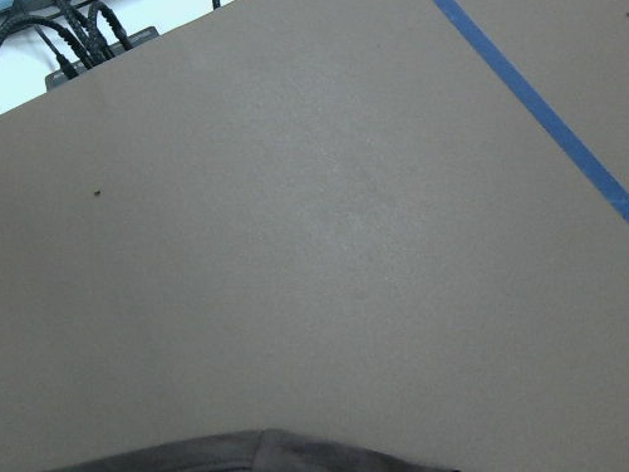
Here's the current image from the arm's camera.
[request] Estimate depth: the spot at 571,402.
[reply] Roughly 231 millimeters.
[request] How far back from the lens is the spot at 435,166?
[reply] Roughly 287 millimeters.
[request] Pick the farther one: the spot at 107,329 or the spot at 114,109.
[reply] The spot at 114,109.
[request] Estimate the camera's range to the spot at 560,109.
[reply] Roughly 291 millimeters.
